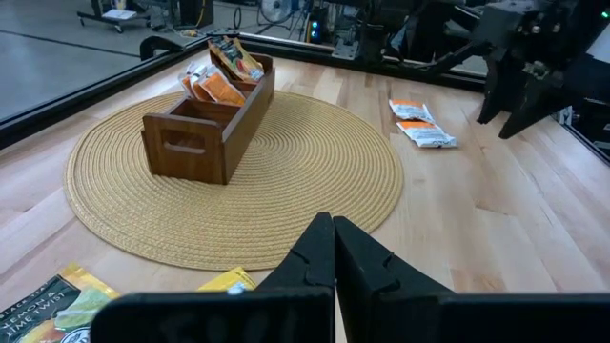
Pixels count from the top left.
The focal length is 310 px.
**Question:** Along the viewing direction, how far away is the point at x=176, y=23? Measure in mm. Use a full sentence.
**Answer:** The point at x=176, y=23 has a depth from the camera of 3190 millimetres.

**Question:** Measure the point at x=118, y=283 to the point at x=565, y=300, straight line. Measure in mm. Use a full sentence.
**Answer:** In the real scene, the point at x=118, y=283 and the point at x=565, y=300 are separated by 244 millimetres, point to point.

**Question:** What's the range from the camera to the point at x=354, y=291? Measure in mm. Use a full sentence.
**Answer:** The point at x=354, y=291 appears at a camera distance of 74 millimetres.

